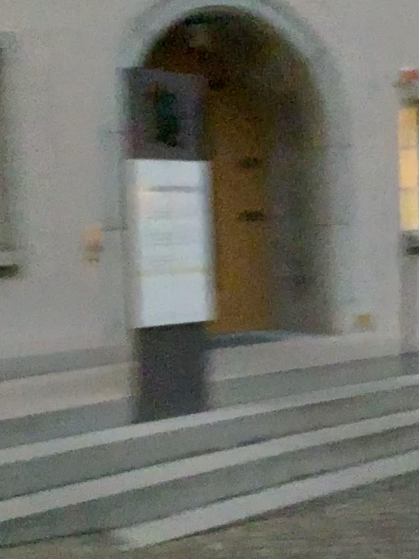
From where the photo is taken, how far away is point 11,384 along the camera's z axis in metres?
4.70

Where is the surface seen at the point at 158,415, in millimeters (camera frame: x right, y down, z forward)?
(-292, 788, 4932)

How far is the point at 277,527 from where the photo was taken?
13.5 ft

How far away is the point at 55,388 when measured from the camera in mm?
4715

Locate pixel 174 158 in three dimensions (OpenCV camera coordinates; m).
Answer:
(-0.20, -0.71, 4.95)

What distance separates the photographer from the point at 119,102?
490 cm

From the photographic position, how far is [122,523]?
4.02 meters

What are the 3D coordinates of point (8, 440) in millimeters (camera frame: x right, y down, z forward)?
(-1026, 817, 4399)

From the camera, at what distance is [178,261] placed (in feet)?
16.4

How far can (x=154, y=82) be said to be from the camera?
16.1 feet

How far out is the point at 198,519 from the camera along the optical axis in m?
4.14

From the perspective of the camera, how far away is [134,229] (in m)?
4.80
